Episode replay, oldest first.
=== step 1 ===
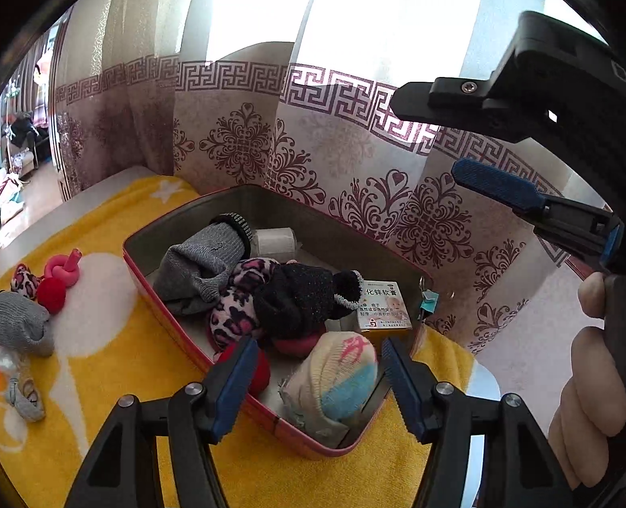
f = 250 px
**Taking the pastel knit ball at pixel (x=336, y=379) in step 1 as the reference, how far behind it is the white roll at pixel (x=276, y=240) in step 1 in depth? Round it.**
Close to 14 centimeters.

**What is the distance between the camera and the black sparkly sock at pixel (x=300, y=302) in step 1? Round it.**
16 centimeters or so.

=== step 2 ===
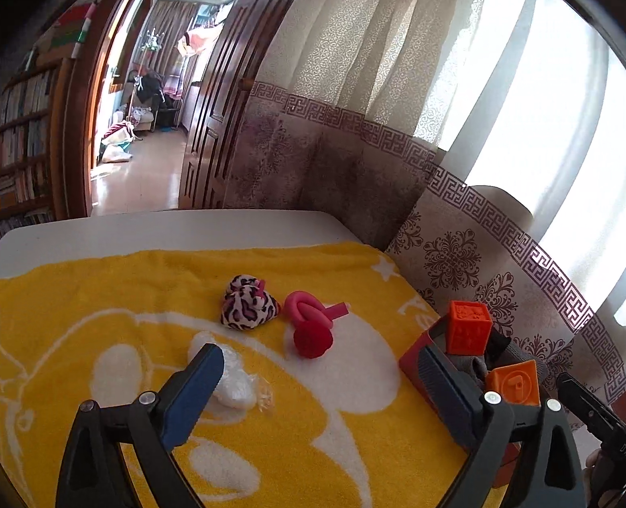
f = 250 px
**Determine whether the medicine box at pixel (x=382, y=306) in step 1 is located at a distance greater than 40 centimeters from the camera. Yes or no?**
No

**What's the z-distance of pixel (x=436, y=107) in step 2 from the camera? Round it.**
Close to 36 centimeters.

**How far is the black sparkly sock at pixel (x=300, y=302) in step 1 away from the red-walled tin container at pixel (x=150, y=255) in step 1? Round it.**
approx 17 centimeters

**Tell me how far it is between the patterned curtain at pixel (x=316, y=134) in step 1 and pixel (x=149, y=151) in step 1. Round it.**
37 centimeters

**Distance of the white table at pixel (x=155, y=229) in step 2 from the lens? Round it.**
It's about 34 centimeters away.

